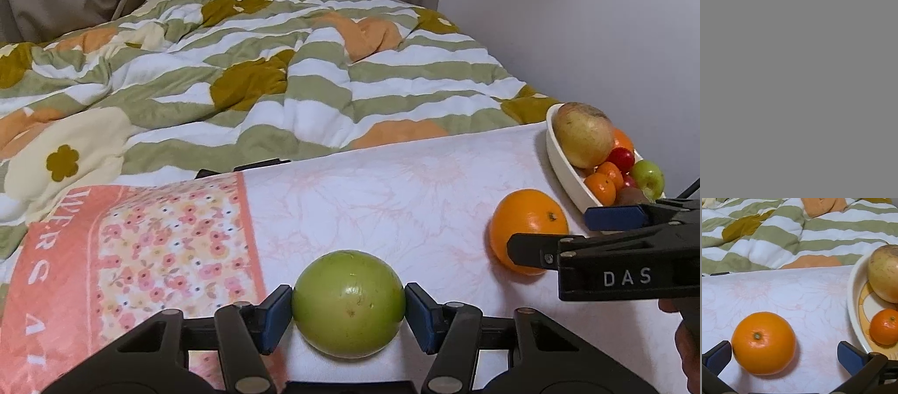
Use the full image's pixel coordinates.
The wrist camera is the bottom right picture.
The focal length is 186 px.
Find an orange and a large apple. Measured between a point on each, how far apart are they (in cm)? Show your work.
Orange: pixel (764, 342), depth ≈ 14.5 cm
Large apple: pixel (895, 273), depth ≈ 16.3 cm
Difference across the image ≈ 14.2 cm
Depth difference = 16.3 − 14.5 = 1.8 cm
Total distance = √(difference across the image² + depth difference²) = √(14.2² + 1.8²) = 14.3 cm
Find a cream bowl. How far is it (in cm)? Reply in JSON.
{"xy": [854, 305], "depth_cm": 18.4}
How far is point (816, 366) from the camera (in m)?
0.17
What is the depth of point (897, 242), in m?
0.55
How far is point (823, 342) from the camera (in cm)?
18.8
